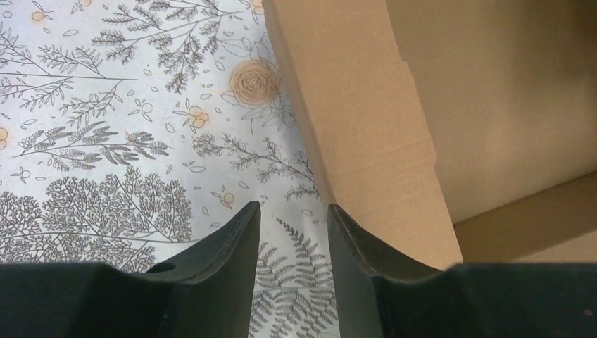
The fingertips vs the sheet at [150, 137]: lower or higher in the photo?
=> The fingertips are lower in the photo.
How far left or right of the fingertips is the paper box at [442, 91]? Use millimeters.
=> My estimate is 111 mm right.
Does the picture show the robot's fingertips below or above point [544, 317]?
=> The robot's fingertips appear above point [544, 317] in the picture.
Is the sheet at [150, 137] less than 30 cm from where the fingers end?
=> Yes.
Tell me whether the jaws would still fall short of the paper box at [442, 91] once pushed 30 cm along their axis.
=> No.
